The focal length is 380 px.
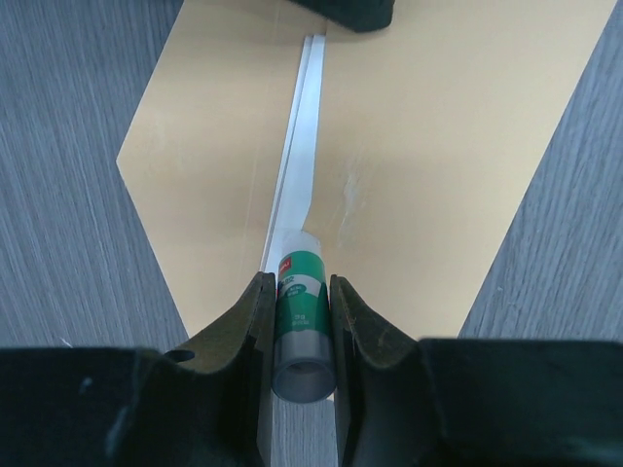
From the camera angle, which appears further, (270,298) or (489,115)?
(489,115)

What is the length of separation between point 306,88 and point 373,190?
49 mm

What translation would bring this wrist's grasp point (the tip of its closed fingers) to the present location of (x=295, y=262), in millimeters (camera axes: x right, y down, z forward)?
(-3, -8, 1)

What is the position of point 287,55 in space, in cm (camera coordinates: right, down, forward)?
(-1.0, -7.0, 14.8)

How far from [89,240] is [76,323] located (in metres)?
0.067

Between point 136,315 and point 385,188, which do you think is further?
point 136,315

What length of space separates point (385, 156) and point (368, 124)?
0.047 feet

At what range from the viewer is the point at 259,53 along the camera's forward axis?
0.493 ft

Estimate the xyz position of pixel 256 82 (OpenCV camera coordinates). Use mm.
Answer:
(-23, -62, 155)

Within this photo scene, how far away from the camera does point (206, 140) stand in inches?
6.68

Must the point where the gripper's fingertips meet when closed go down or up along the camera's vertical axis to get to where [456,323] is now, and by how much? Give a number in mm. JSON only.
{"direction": "down", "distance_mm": 23}

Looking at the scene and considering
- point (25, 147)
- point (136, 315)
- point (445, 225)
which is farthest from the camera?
point (136, 315)

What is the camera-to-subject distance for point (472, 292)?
168 mm

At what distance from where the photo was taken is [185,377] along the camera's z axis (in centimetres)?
4.3

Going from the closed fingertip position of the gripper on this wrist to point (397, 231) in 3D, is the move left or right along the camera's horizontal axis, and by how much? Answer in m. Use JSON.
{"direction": "right", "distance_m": 0.040}

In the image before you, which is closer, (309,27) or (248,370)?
(248,370)

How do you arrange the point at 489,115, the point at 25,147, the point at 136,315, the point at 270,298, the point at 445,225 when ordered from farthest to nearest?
the point at 136,315, the point at 25,147, the point at 445,225, the point at 489,115, the point at 270,298

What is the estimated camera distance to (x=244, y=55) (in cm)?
15.2

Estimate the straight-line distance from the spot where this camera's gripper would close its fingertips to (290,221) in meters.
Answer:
0.036

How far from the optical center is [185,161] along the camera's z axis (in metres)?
0.176

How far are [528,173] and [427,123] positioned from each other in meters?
0.042

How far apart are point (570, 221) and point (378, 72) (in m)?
0.094

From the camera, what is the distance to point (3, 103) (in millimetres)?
191

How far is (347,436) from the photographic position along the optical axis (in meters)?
0.088

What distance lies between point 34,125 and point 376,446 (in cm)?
21.9

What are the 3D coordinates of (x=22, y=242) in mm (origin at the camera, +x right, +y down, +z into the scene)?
(-174, 4, 227)

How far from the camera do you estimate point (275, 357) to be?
112mm
